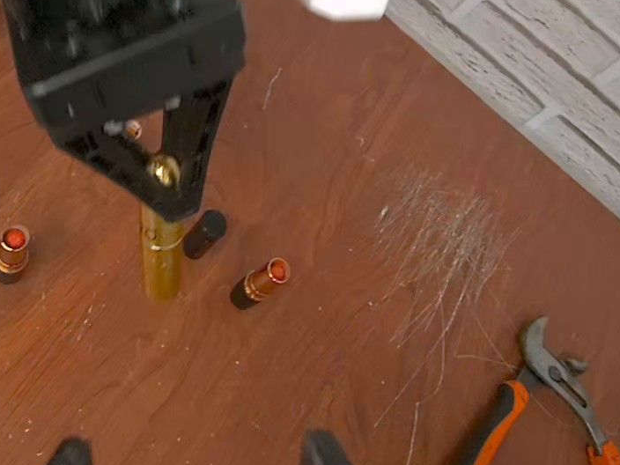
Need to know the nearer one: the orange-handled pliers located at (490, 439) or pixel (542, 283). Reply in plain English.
The orange-handled pliers located at (490, 439), I think.

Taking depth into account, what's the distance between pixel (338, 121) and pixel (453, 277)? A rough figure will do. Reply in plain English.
Roughly 0.16 m.

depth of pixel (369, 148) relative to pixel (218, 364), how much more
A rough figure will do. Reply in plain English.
Pixel (369, 148) is farther by 0.13 m.

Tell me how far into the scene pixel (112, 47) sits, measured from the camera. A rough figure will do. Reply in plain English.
It's 0.15 m away.

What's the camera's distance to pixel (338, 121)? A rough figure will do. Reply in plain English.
It's 0.56 m away.

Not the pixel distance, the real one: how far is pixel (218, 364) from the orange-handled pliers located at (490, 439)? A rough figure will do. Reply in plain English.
Estimated: 0.21 m.

